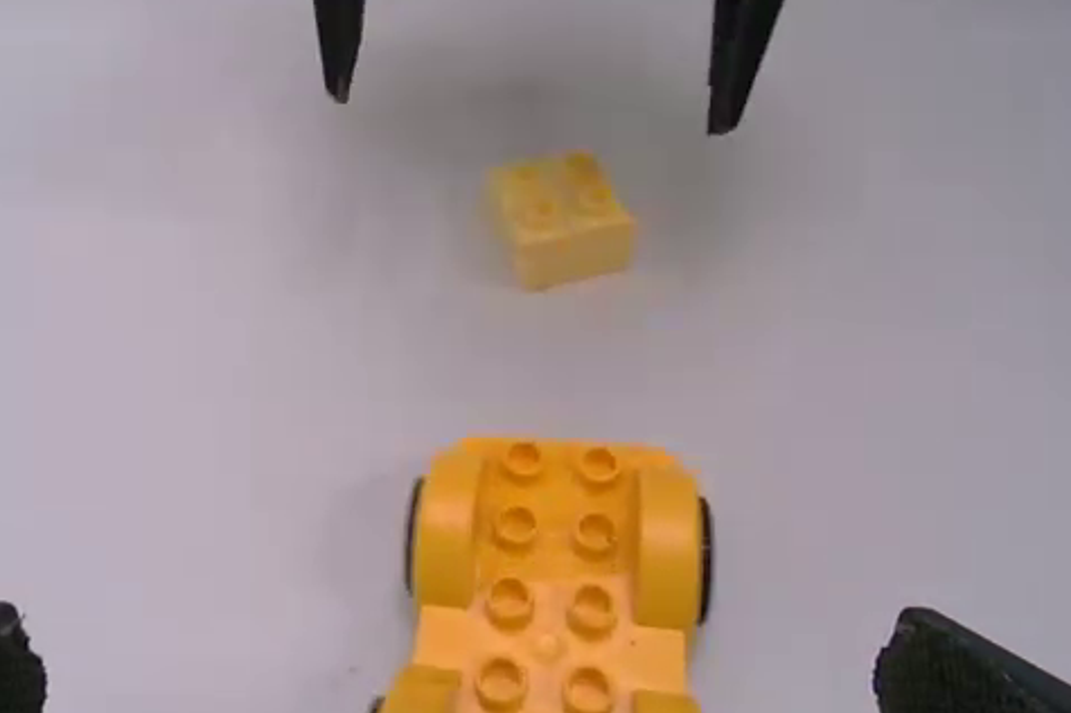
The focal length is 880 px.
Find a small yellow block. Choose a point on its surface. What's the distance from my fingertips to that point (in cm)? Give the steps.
Where the fingertips would meet: pixel (454, 657), depth ≈ 9.5 cm
Small yellow block: pixel (576, 260), depth ≈ 25.1 cm
Ahead = object depth - fingertip depth = 25.1 - 9.5 = 15.6 cm
Right of the fingertips ≈ 3.5 cm
Down from the fingertips ≈ -5.6 cm
Straight-line distance = √(ahead² + right² + down²) = √(15.6² + 3.5² + (-5.6)²) = 16.9 cm
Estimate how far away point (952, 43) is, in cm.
32.4
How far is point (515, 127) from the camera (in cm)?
30.9
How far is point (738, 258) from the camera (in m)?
0.258
